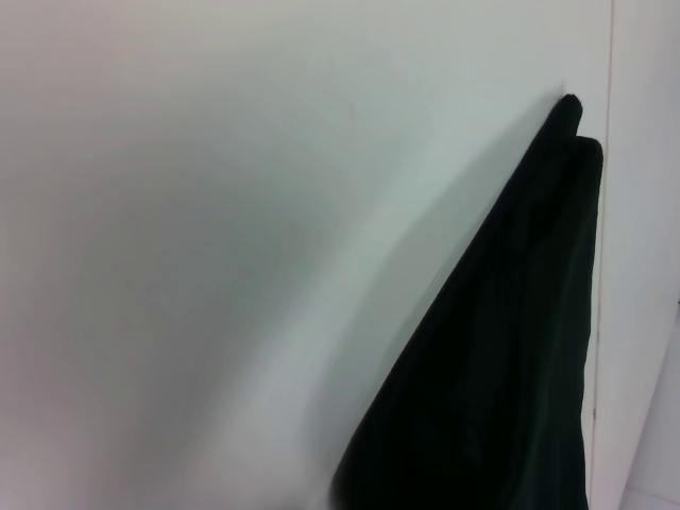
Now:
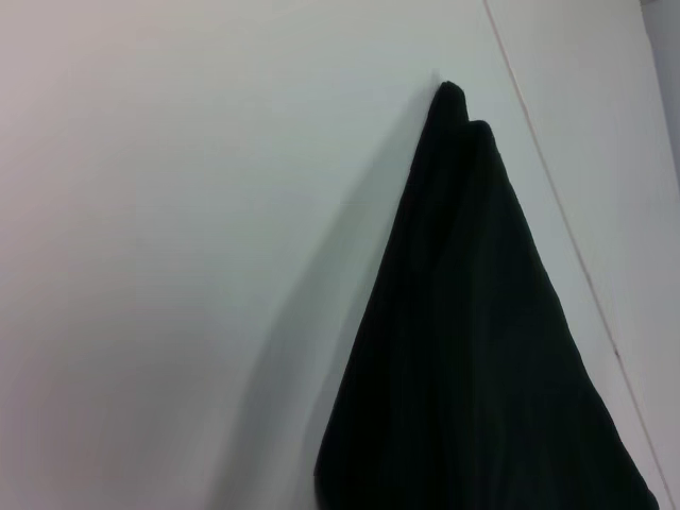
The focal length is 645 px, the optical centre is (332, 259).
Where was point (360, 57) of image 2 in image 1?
[521, 40]
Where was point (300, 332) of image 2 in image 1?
[413, 258]
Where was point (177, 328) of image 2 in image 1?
[345, 205]
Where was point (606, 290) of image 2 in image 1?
[606, 351]
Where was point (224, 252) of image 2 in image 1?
[391, 157]
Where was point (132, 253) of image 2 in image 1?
[339, 122]
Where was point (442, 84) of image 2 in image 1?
[566, 95]
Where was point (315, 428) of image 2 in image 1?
[396, 349]
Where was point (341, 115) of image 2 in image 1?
[495, 83]
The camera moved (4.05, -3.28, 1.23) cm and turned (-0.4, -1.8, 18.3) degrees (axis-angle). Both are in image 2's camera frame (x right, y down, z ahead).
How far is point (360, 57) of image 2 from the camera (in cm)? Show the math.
Match in image 1: (521, 40)
Lens distortion: small
Without the rotation = (521, 40) rotated by (0.4, 1.8, -18.3) degrees = (463, -19)
Parallax in x = 463 - 360 = 103 px
Pixels from centre = 463 - 332 = 131 px
Depth = (focal length * move right - pixels from centre * move ahead) / parallax = (645 * 4.05 - 131 * 1.23) / 103 = (2612.25 - 161.13) / 103 = 2451.12 / 103 = 23.8 cm
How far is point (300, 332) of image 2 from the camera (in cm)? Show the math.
Match in image 1: (413, 258)
Lens distortion: small
Without the rotation = (413, 258) rotated by (0.4, 1.8, -18.3) degrees = (428, 225)
Parallax in x = 428 - 300 = 128 px
Pixels from centre = 428 - 332 = 96 px
Depth = (focal length * move right - pixels from centre * move ahead) / parallax = (645 * 4.05 - 96 * 1.23) / 128 = (2612.25 - 118.08) / 128 = 2494.17 / 128 = 19.5 cm
